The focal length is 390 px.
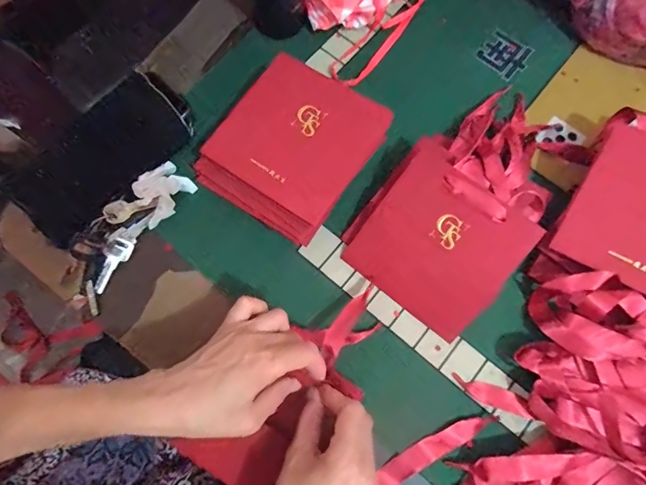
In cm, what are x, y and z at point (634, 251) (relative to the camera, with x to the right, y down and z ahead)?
(29.4, 0.9, 37.2)

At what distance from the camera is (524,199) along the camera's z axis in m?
0.38

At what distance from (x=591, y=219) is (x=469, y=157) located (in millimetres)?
130

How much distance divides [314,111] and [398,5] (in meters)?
0.21

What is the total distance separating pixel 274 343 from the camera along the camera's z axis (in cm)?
31.3

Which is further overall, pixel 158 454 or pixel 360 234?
pixel 158 454

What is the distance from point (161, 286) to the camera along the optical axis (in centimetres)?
41.5

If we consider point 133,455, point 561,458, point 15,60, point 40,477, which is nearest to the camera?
point 561,458

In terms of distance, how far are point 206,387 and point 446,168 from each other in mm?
291

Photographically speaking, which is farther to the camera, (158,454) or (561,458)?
(158,454)

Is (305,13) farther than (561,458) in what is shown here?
Yes

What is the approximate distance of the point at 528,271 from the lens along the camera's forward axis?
1.323ft

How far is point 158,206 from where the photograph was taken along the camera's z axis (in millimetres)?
422

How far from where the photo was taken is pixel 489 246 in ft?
1.24

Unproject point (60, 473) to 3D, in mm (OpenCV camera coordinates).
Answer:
(-265, 233, 399)

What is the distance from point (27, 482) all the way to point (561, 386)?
20.13 inches

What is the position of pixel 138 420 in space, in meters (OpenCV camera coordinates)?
(-0.129, 0.125, 0.276)

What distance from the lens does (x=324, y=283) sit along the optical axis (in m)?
0.41

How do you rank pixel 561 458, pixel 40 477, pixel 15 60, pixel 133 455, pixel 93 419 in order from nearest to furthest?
pixel 93 419 → pixel 561 458 → pixel 40 477 → pixel 133 455 → pixel 15 60

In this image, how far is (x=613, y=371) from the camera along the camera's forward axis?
352mm

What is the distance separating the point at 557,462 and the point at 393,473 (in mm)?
141

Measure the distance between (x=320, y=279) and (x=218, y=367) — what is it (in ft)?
0.50

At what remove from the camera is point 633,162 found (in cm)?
37.6
